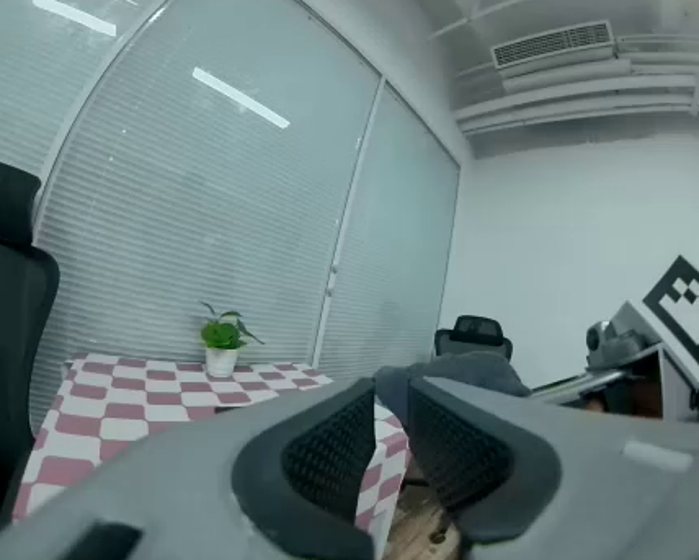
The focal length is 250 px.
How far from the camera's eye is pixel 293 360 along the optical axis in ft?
3.517

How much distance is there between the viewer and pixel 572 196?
4.727 feet

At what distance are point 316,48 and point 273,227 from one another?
0.945 metres

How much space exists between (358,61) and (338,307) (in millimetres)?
1402

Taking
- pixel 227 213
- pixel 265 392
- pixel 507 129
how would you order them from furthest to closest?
pixel 507 129
pixel 227 213
pixel 265 392

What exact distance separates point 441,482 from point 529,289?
196.2cm

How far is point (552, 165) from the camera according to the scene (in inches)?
62.30

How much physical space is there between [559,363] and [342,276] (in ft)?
5.274

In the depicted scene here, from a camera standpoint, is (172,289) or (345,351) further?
(345,351)

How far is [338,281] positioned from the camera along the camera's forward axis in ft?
3.949

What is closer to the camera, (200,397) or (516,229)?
(200,397)

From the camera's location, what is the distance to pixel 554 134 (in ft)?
5.259

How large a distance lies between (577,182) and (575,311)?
1.105 meters

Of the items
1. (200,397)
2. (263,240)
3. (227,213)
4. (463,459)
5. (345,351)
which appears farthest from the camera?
(345,351)

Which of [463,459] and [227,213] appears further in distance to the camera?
[227,213]

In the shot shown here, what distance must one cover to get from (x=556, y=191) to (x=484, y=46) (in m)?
1.629

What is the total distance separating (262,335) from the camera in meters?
0.974

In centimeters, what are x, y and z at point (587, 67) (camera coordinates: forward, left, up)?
(89.9, -166.8, 155.4)

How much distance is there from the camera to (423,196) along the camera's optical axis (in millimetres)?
1650

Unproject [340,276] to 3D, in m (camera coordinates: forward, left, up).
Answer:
(1.210, 0.045, 0.016)

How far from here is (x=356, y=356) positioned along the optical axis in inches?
52.16

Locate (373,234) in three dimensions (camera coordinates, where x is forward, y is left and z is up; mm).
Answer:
(1341, -128, 253)

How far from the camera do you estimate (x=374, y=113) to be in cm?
124.0
